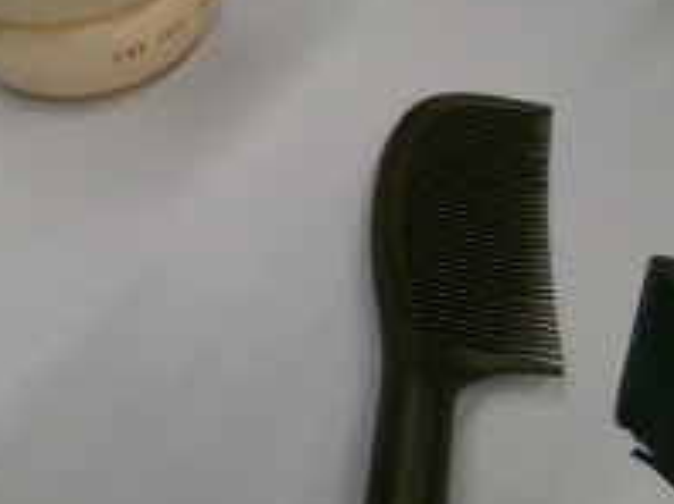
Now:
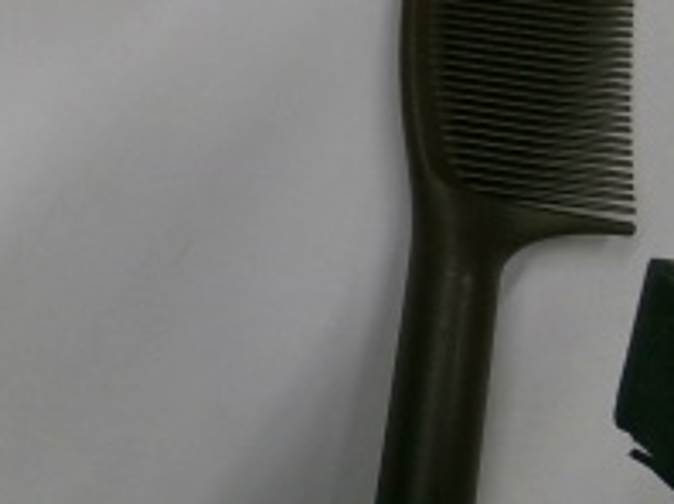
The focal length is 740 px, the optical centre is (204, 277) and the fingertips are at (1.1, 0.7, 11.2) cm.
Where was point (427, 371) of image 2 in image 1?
[396, 470]
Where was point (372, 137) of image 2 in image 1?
[348, 300]
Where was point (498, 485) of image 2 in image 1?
out of view
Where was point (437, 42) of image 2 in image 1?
[400, 230]
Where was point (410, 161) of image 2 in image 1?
[379, 315]
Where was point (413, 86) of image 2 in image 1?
[381, 261]
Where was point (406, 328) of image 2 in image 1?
[378, 440]
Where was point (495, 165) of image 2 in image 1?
[452, 319]
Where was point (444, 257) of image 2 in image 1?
[409, 380]
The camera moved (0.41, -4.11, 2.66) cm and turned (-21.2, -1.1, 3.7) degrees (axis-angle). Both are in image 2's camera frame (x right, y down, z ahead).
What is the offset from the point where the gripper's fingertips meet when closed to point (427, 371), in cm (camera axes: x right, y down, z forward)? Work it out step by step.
In image 1: (396, 470)
Lens distortion: small
With the camera's turn undone = (396, 470) rotated by (21.2, 1.1, -3.7) degrees = (410, 179)
Disparity in y = 179 - 371 = -192 px
Pixels from centre = 179 - 277 = -98 px
Depth = (focal length * move down - pixels from centre * move ahead) / disparity = (740 * (-4.11) - (-98) * 2.66) / (-192) = (-3041.4 - (-260.68)) / (-192) = -2780.72 / (-192) = 14.5 cm
Right of the camera = (x - centre x) * depth / focal length = (427 - 204) * 14.5 / 740 = 4.4 cm
Down from the camera = (y - centre y) * depth / focal length = (371 - 277) * 14.5 / 740 = 1.8 cm
Offset = (right, down, depth) - fingertips = (4.4, 1.8, 14.5) - (1.1, 0.7, 11.2) = (3.3, 1.1, 3.3) cm
Between the fingers? no
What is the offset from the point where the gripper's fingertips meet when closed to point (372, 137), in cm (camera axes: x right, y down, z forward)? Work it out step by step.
In image 1: (348, 300)
Lens distortion: small
With the camera's turn undone = (348, 300) rotated by (21.2, 1.1, -3.7) degrees = (364, 5)
Disparity in y = 5 - 137 = -132 px
Pixels from centre = 5 - 277 = -272 px
Depth = (focal length * move down - pixels from centre * move ahead) / disparity = (740 * (-4.11) - (-272) * 2.66) / (-132) = (-3041.4 - (-723.52)) / (-132) = -2317.88 / (-132) = 17.6 cm
Right of the camera = (x - centre x) * depth / focal length = (372 - 204) * 17.6 / 740 = 4.0 cm
Down from the camera = (y - centre y) * depth / focal length = (137 - 277) * 17.6 / 740 = -3.3 cm
Offset = (right, down, depth) - fingertips = (4.0, -3.3, 17.6) - (1.1, 0.7, 11.2) = (2.9, -4.0, 6.4) cm
Between the fingers? no
